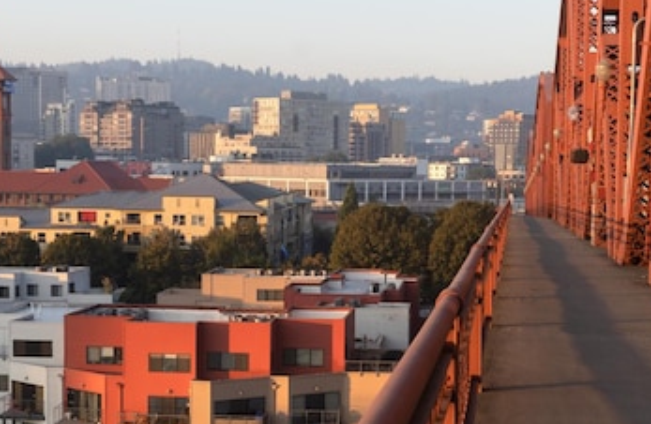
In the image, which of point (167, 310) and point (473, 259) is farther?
point (167, 310)

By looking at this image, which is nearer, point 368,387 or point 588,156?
point 588,156

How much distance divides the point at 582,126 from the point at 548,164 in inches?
1269

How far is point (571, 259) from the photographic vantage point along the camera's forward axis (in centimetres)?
2541

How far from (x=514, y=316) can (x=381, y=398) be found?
11.4 metres

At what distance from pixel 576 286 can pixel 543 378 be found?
30.0 ft

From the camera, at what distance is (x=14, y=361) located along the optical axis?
46.6 meters

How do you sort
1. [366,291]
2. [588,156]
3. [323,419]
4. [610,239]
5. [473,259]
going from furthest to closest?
[366,291]
[323,419]
[588,156]
[610,239]
[473,259]

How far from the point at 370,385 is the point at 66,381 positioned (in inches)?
437

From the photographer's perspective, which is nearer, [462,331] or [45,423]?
[462,331]

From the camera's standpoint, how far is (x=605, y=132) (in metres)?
29.9

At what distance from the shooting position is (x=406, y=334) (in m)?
47.3

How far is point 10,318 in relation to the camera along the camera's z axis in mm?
48662

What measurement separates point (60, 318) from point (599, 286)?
3428 centimetres

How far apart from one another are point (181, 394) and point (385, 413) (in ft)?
130

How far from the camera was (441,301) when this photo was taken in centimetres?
547

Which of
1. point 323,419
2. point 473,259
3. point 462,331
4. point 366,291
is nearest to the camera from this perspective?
point 462,331

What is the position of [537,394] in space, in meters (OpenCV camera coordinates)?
(1.57, 1.36, 8.86)

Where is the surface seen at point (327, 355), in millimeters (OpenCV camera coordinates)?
(65, 5036, 42355)

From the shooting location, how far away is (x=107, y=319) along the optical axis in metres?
42.8

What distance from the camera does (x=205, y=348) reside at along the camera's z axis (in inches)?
1644

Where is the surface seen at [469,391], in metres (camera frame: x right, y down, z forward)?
(0.95, 1.18, 7.85)

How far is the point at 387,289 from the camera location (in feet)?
178
